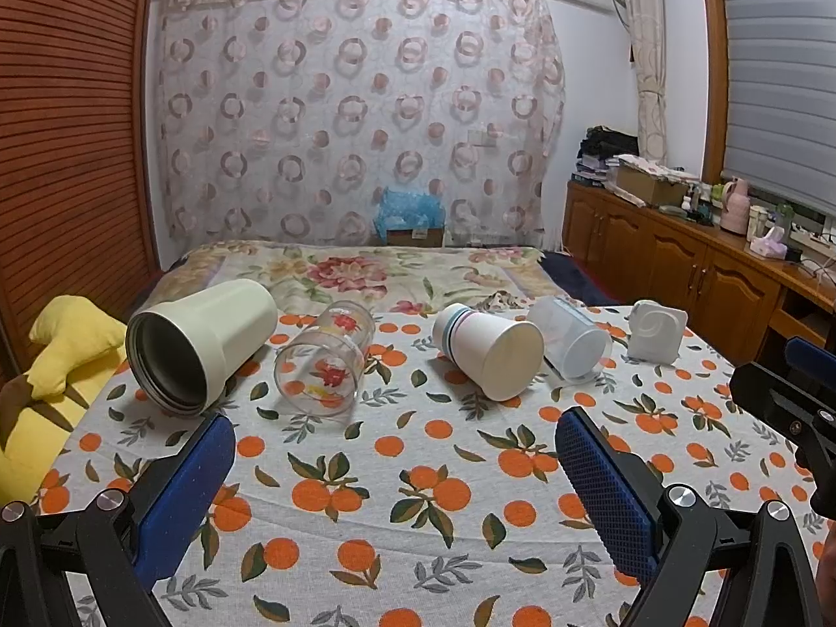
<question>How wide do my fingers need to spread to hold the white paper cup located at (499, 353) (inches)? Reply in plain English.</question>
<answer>The white paper cup located at (499, 353): about 2.3 inches.</answer>
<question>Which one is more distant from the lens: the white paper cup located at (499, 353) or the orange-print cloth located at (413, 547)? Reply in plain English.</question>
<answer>It would be the white paper cup.</answer>
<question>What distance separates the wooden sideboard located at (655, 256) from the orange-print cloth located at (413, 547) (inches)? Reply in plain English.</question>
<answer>Around 70.0 inches.</answer>
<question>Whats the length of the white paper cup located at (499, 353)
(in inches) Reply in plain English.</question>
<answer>Roughly 3.9 inches at its longest.</answer>
